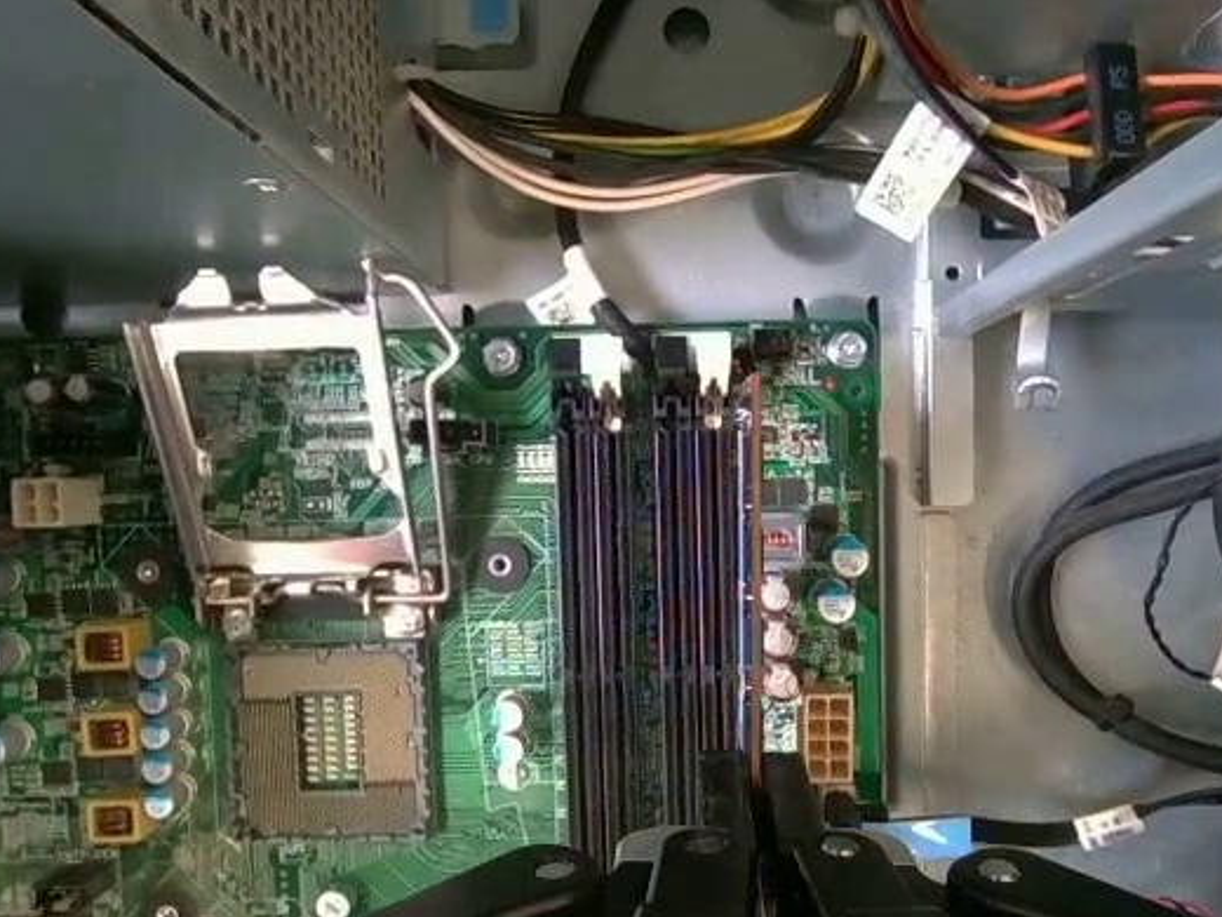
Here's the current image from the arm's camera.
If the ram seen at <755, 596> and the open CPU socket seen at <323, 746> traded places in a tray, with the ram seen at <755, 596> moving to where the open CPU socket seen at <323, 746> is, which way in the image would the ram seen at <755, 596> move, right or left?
Left.
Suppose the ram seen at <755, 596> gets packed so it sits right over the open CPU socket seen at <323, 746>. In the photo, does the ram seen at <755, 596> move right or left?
Left.
